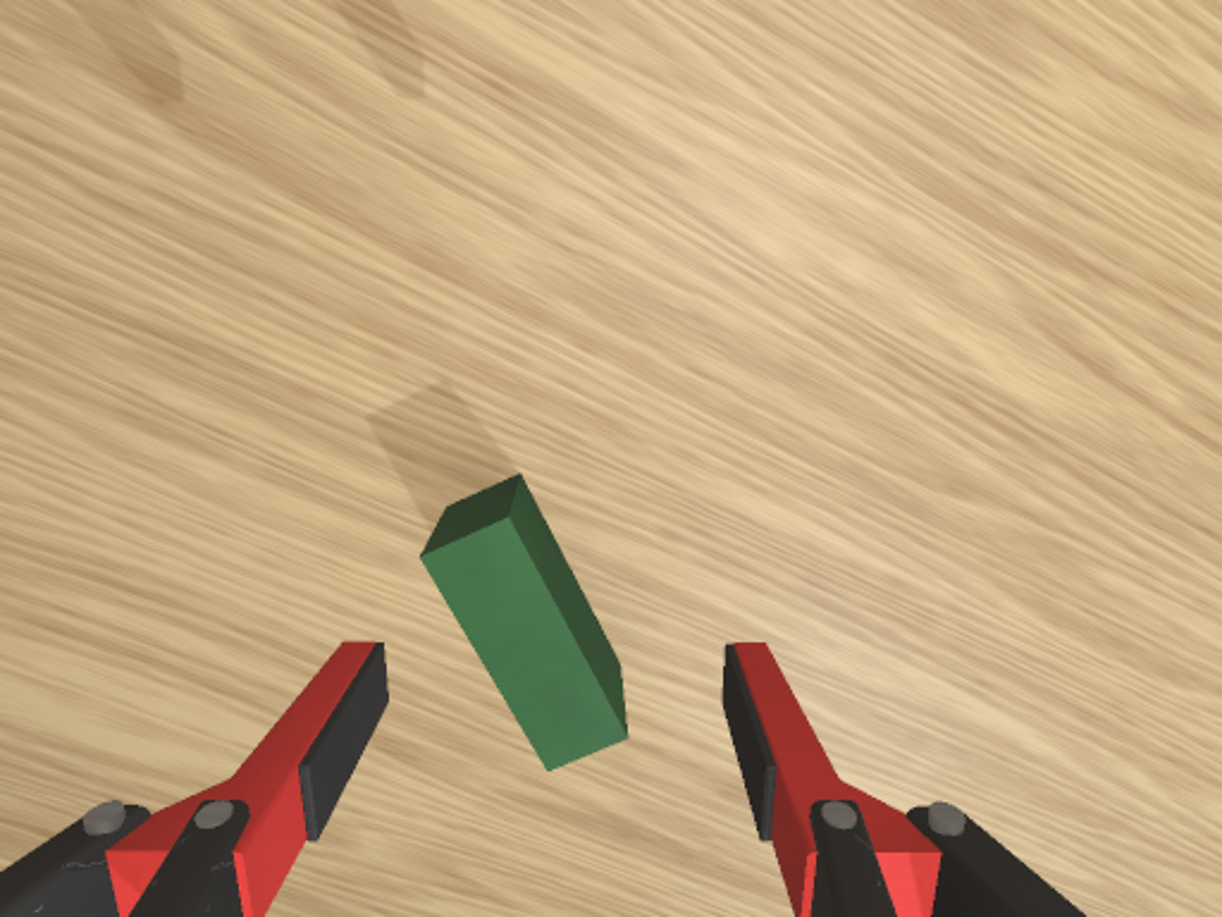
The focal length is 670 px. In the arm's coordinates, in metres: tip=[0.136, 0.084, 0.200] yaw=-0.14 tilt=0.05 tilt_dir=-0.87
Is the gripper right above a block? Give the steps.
Block: pixel (528, 622)
Going straight down, the gripper lands at: (567, 451)
Offset right in the image ≈ -0.015 m
Offset up in the image ≈ -0.056 m
Image right, in the arm's axes = (cos(yaw), sin(yaw)) = (cos(-0.14), sin(-0.14)) = (0.990, -0.140)
Image up, in the arm's axes = (-sin(yaw), cos(yaw)) = (0.140, 0.990)
Move = offset right × image right + offset up × image up = -0.015 × (0.990, -0.140) + (-0.056) × (0.140, 0.990) = (-0.023, -0.053) m
Target = tip + move = (0.136, 0.084) + (-0.023, -0.053) = (0.113, 0.031) m
Length of the move = √((-0.023)² + (-0.053)²) = 0.058 m
Lined up (within 0.02 m)? 0.058 ≥ 0.02, so no
